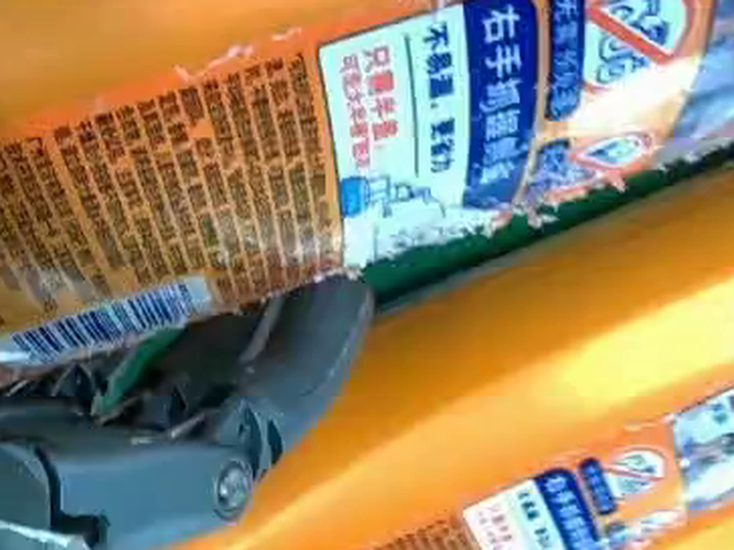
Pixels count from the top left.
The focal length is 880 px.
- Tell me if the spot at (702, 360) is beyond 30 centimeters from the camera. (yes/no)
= No.
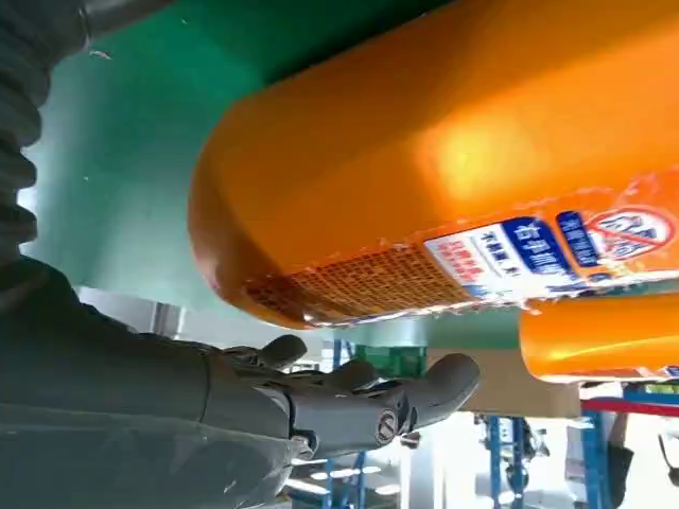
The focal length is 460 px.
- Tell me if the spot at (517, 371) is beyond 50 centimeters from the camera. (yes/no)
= Yes.
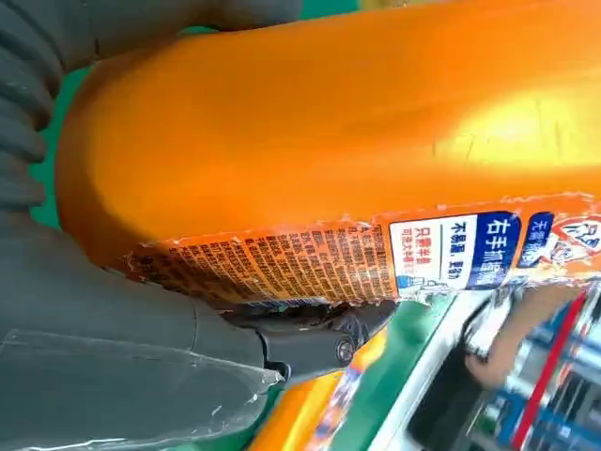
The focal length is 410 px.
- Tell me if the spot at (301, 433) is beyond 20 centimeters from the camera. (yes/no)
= Yes.
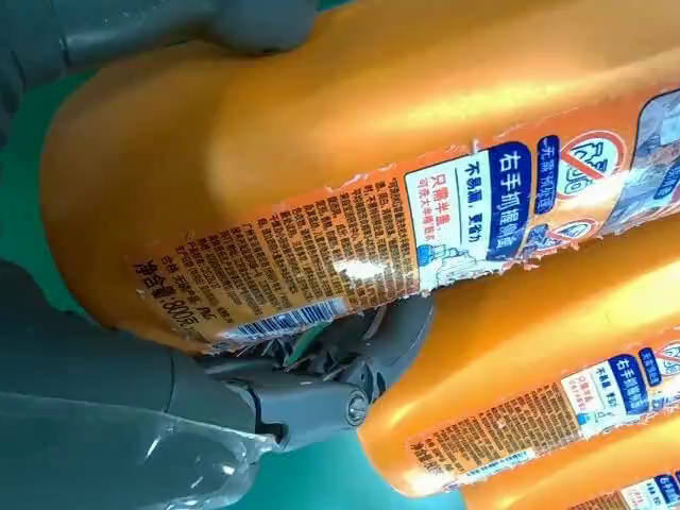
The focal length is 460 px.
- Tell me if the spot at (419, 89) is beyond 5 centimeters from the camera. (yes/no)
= Yes.
